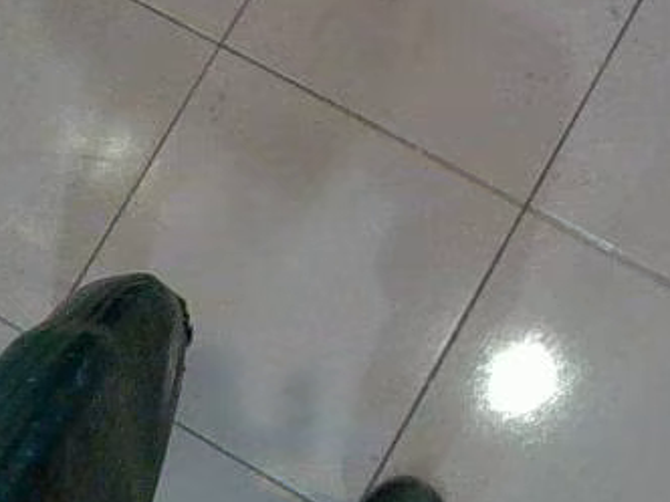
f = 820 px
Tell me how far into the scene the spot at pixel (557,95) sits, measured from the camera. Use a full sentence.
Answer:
Looking through the camera, the spot at pixel (557,95) is about 676 mm away.
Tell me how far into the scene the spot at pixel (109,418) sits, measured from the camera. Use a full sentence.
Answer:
Looking through the camera, the spot at pixel (109,418) is about 76 mm away.
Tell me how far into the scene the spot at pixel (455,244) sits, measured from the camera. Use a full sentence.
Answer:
Looking through the camera, the spot at pixel (455,244) is about 652 mm away.
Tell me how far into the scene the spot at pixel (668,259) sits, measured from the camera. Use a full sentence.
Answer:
Looking through the camera, the spot at pixel (668,259) is about 648 mm away.
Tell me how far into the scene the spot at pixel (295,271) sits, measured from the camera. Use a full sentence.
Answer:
Looking through the camera, the spot at pixel (295,271) is about 663 mm away.
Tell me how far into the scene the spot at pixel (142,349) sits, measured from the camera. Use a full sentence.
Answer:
Looking through the camera, the spot at pixel (142,349) is about 86 mm away.
